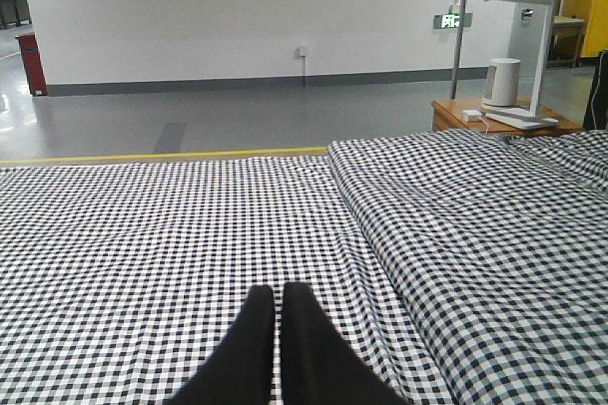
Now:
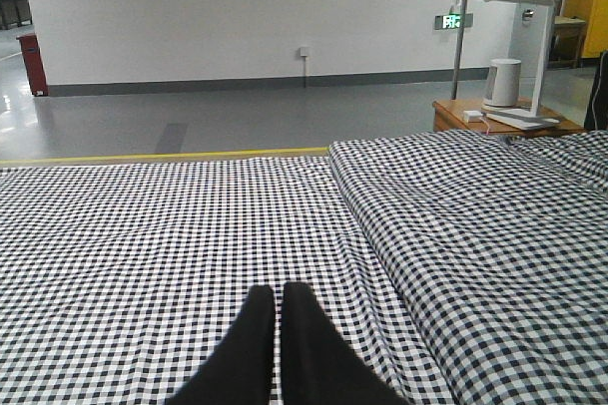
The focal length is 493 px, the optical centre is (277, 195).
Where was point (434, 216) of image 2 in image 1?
[433, 216]
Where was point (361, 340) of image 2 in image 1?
[361, 340]
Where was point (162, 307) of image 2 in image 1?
[160, 307]
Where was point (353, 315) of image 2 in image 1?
[353, 315]
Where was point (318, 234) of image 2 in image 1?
[318, 234]
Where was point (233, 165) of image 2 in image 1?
[232, 164]
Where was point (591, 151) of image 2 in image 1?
[590, 150]
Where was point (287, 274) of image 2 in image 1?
[286, 274]
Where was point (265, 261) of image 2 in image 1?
[264, 261]
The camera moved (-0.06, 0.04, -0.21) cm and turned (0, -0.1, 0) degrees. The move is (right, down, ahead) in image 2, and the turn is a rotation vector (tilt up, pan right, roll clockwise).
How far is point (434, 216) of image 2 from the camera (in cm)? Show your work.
In image 1: (433, 216)
Lens distortion: small
Without the rotation = (433, 216) rotated by (0, 0.1, 0) degrees = (434, 216)
Disparity in x = 434 - 434 = 0 px, too small to triangulate
Depth: about 99.0 cm
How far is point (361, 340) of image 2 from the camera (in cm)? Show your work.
In image 1: (361, 340)
Lens distortion: small
Without the rotation = (361, 340) rotated by (0, 0.1, 0) degrees = (362, 340)
Disparity in x = 362 - 361 = 1 px, too small to triangulate
Depth: about 76.5 cm
